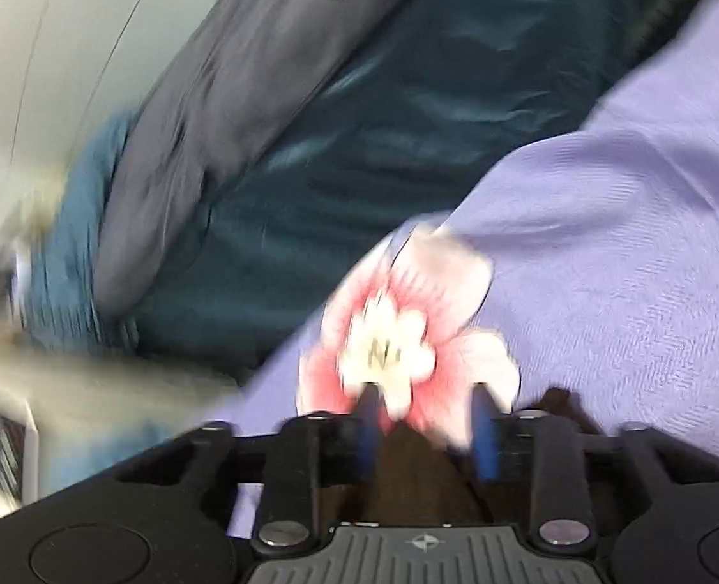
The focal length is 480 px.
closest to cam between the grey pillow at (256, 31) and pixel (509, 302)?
pixel (509, 302)
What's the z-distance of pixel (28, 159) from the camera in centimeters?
174.7
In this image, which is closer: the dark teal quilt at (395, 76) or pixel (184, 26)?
dark teal quilt at (395, 76)
